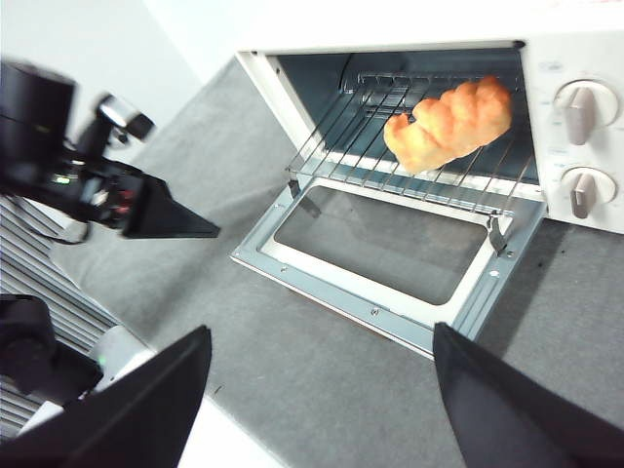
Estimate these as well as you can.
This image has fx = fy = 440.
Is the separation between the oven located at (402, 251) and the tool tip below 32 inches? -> Yes
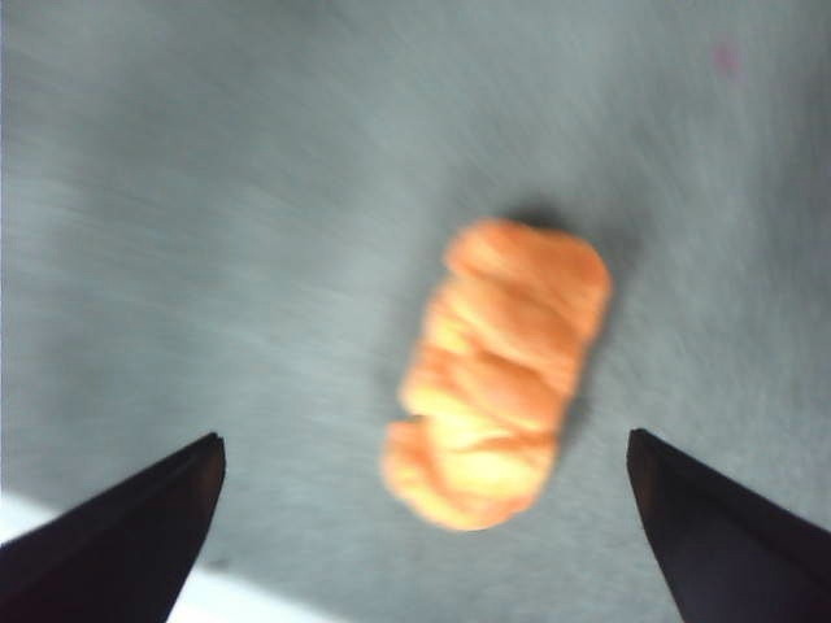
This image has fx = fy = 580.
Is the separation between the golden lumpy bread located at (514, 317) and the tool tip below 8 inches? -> Yes
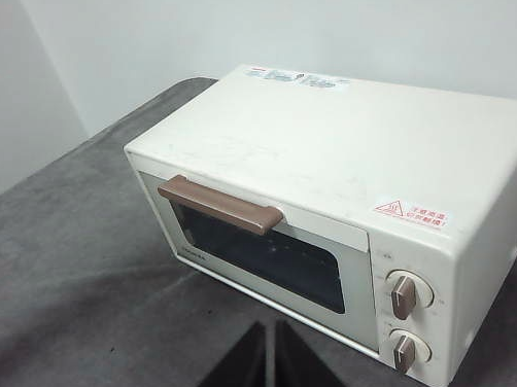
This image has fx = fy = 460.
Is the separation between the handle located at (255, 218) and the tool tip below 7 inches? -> No
